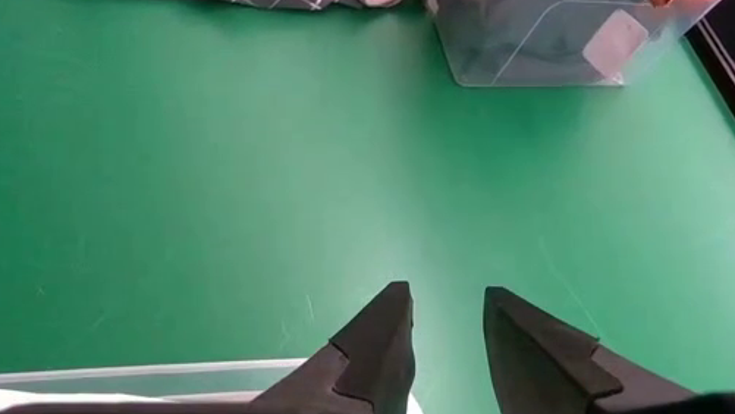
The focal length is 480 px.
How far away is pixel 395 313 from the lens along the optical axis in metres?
0.086

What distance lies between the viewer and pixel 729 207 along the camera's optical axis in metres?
0.454

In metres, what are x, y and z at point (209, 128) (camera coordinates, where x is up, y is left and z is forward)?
(0.062, 0.125, 0.387)

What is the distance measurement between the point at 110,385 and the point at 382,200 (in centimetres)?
22.1

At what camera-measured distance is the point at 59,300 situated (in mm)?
303

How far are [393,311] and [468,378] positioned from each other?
0.263 m

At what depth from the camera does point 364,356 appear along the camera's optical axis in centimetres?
6.9

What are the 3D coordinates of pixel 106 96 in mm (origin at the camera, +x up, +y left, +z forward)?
(87, 204, 386)

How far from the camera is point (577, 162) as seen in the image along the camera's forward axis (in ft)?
1.459

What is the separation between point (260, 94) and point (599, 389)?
394mm

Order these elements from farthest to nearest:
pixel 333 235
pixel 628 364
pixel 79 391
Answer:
pixel 333 235
pixel 79 391
pixel 628 364

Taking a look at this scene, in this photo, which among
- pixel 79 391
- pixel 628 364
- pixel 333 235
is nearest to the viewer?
pixel 628 364

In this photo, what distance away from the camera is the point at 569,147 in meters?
0.453

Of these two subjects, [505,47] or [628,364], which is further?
[505,47]

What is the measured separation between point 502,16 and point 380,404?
1.259 ft

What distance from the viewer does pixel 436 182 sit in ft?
1.323

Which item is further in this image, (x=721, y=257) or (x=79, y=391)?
(x=721, y=257)

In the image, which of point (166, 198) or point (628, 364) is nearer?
point (628, 364)

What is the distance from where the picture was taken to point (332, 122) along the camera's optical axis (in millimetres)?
414

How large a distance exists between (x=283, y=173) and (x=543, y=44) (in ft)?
0.847

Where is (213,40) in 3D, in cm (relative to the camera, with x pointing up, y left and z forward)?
(14.9, 13.7, 43.7)

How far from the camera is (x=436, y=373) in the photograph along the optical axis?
0.319 meters

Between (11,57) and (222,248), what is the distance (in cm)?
23.3
